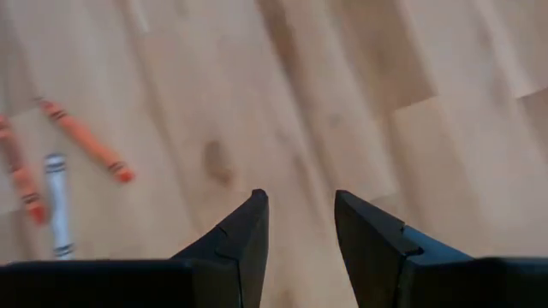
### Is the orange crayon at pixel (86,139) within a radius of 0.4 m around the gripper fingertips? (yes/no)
yes

